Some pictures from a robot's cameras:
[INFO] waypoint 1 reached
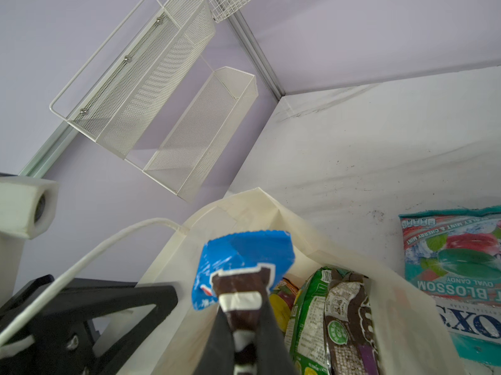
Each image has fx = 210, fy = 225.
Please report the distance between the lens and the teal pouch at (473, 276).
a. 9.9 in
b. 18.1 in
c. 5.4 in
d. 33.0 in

a

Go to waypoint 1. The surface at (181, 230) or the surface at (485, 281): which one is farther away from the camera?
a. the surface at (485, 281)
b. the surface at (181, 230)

a

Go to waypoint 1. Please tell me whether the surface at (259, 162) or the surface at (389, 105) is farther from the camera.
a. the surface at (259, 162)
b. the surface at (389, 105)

a

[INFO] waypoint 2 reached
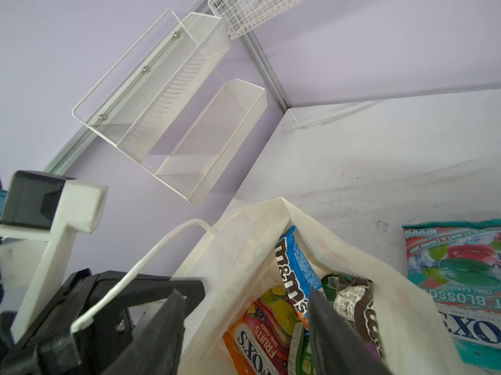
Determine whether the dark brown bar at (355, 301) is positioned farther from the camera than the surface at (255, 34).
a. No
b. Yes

a

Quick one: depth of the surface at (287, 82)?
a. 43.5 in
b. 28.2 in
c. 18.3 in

b

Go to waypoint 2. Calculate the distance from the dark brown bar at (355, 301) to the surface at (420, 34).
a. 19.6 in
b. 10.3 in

a

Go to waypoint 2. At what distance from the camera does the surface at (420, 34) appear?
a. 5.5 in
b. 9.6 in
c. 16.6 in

c

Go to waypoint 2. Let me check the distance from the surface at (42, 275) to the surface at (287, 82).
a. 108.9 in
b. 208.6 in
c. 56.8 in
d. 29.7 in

d

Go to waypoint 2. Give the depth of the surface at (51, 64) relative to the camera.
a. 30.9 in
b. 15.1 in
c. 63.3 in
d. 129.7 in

b

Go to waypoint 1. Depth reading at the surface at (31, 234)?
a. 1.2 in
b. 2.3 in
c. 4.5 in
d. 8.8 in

c

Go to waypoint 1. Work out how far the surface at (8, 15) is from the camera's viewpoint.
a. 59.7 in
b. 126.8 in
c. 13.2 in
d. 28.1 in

c

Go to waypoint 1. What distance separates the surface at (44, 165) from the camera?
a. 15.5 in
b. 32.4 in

a

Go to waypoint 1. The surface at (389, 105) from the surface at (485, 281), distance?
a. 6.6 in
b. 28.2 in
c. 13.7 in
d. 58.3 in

c

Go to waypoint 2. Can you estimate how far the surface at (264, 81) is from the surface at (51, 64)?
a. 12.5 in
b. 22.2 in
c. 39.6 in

b

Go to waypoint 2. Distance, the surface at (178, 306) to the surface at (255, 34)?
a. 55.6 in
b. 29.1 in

b

